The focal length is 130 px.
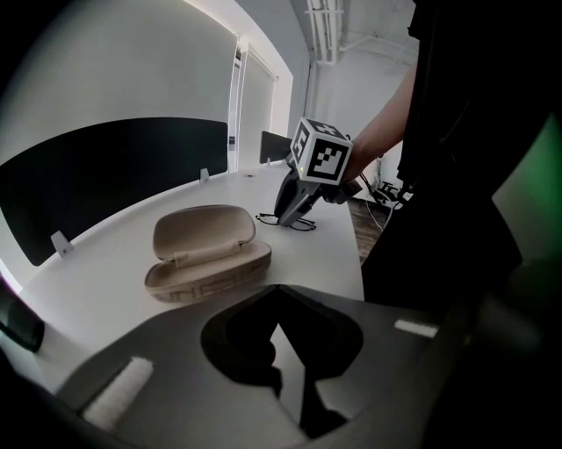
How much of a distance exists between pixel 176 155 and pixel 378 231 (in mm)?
2488

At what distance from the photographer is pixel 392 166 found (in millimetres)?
2255

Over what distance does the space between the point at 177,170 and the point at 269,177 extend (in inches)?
16.28

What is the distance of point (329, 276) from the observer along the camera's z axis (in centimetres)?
19.3

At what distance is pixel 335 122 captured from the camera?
2369 millimetres

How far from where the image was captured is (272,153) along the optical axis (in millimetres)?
1052

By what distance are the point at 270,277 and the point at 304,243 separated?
10.2 centimetres

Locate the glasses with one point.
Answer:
(299, 224)

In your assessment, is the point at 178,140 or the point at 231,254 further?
the point at 178,140

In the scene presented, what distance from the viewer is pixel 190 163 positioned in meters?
0.42

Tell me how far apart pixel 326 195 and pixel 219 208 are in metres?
0.18

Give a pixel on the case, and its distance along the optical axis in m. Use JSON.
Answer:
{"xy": [206, 250], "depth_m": 0.184}

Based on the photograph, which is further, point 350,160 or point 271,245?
point 271,245

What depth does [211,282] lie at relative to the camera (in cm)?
13.3

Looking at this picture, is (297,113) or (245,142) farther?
(297,113)

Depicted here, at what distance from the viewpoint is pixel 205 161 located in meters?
0.49

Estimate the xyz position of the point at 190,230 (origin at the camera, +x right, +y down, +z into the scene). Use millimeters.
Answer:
(-145, 13, 192)

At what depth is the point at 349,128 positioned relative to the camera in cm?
234.1

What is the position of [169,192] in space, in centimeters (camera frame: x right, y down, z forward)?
(-39.9, -10.8, 39.4)
